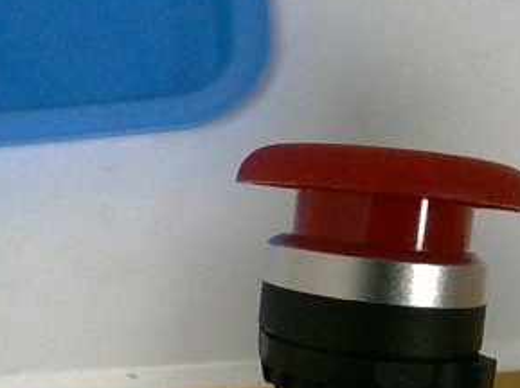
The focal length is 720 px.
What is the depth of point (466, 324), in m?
0.086
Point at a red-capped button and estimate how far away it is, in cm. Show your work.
Pixel: (371, 202)
Endpoints: (383, 256), (392, 149)
Span in pixels = sqrt((392 - 383)^2 + (256 - 149)^2) = 107 px
Actual span: about 1.2 cm
Distance = focal length * actual span / span in pixels = 720 * 1.2 / 107 = 8.1 cm
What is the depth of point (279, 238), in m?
0.092
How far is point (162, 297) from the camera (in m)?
0.279
